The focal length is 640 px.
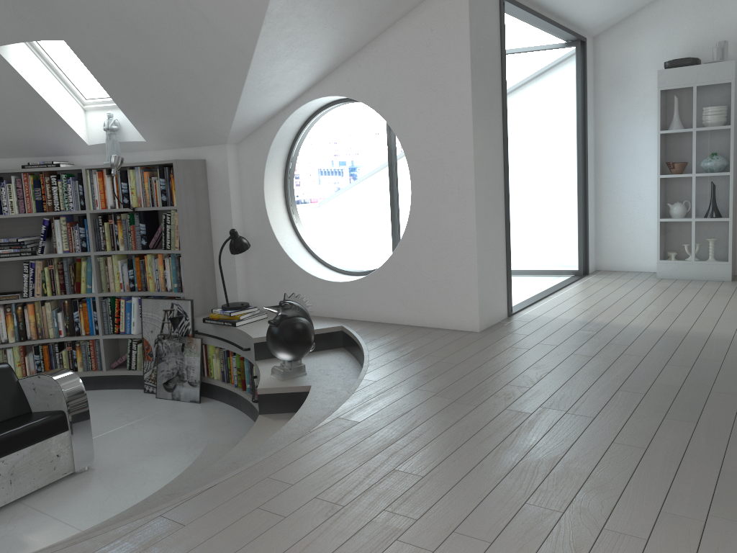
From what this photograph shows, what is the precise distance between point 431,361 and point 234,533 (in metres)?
1.98

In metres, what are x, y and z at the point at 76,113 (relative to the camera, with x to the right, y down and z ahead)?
(-2.61, -1.28, 5.70)

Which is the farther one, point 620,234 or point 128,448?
point 620,234

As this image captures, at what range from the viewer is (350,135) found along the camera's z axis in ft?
116

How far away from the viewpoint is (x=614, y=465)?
2385mm

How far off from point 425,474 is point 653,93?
5408mm

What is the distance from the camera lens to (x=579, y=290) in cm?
584

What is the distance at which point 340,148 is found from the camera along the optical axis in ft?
116

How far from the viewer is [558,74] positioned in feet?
89.0

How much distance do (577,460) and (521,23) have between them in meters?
19.2

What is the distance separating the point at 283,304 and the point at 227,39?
5.76ft

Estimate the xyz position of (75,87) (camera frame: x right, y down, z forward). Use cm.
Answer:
(-258, -149, 561)

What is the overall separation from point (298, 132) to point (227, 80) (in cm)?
107

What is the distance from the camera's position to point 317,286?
5287 millimetres

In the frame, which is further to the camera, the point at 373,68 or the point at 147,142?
the point at 147,142

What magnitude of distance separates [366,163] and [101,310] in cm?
3029

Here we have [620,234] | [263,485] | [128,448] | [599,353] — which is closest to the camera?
[263,485]

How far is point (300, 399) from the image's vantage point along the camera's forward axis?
13.4ft

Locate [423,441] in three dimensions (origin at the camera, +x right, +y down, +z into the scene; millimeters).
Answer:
(233, 776, 2695)

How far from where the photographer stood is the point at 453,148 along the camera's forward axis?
4.43 m

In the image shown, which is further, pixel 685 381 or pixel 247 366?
pixel 247 366

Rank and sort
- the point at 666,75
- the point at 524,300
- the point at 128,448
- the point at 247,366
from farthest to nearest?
the point at 666,75, the point at 524,300, the point at 247,366, the point at 128,448

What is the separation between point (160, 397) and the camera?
5.57 meters
